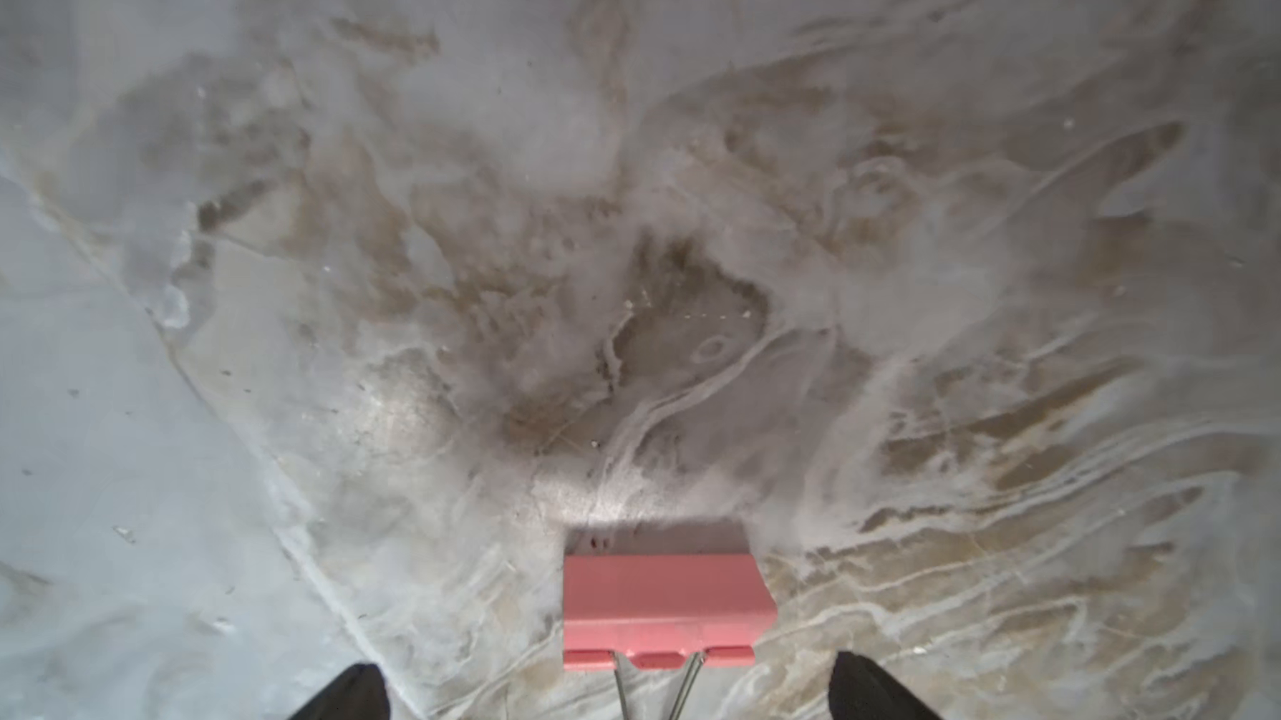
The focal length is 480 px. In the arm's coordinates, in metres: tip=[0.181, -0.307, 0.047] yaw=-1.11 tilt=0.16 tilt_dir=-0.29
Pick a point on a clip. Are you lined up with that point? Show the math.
Clip: at (661, 607)
Spot straight below the gripper: (598, 600)
Error right in the image: about 0.014 m
Error up in the image: about -0.003 m
Image right, in the arm's axes = (cos(yaw), sin(yaw)) = (cos(-1.11), sin(-1.11)) = (0.445, -0.896)
Image up, in the arm's axes = (-sin(yaw), cos(yaw)) = (0.896, 0.445)
Move = error right * image right + error up * image up = 0.014 * (0.445, -0.896) + (-0.003) * (0.896, 0.445) = (0.004, -0.014) m
Goal = tip + move = (0.181, -0.307) + (0.004, -0.014) = (0.185, -0.321) m
Distance to move = sqrt(0.004^2 + (-0.014)^2) = 0.015 m
Lined up (within 0.02 m)? 0.015 < 0.02, so yes
